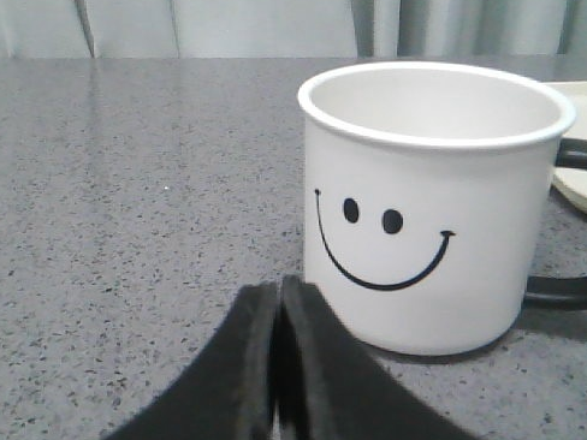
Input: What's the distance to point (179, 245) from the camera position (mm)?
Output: ~285 millimetres.
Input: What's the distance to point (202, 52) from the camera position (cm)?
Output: ~61.4 centimetres.
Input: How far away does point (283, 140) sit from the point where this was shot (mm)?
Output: ~407 millimetres.
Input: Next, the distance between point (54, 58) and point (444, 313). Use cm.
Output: ~54.0 centimetres.
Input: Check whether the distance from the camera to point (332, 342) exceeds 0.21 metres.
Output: No.
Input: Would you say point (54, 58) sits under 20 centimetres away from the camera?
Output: No.
